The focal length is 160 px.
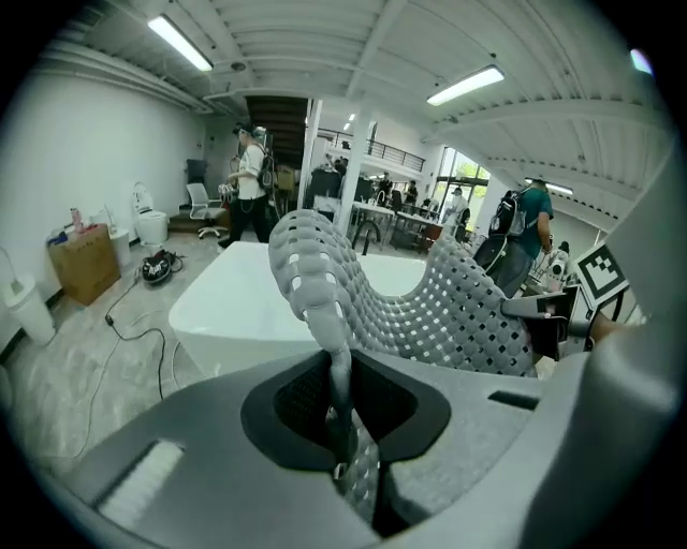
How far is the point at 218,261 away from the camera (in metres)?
0.695

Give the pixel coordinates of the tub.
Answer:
(232, 296)

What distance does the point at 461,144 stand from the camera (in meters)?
2.561

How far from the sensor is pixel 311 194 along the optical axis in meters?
3.066

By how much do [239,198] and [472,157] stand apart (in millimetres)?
4835

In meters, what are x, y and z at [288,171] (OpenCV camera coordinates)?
(-1.002, -1.845, 2.604)

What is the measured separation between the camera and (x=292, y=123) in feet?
8.990

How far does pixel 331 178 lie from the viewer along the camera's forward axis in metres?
2.965

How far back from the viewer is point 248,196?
150.5 cm

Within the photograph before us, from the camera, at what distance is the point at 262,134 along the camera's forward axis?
7.548ft

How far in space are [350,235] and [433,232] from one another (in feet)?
6.727

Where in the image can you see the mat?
[429, 305]

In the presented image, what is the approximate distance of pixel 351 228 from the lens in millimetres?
3292

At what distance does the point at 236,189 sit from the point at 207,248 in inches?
45.42

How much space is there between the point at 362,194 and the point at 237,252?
2817 mm

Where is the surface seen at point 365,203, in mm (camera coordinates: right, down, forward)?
(450, -1366, 3070)
